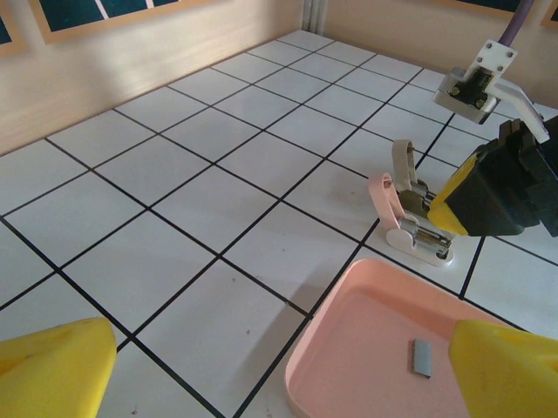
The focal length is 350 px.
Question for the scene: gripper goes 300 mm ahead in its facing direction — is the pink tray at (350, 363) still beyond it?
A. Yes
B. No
B

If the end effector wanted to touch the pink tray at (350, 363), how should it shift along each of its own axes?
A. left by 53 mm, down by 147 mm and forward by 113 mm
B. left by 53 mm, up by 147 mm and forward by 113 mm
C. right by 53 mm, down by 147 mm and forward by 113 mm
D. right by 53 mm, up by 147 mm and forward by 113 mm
C

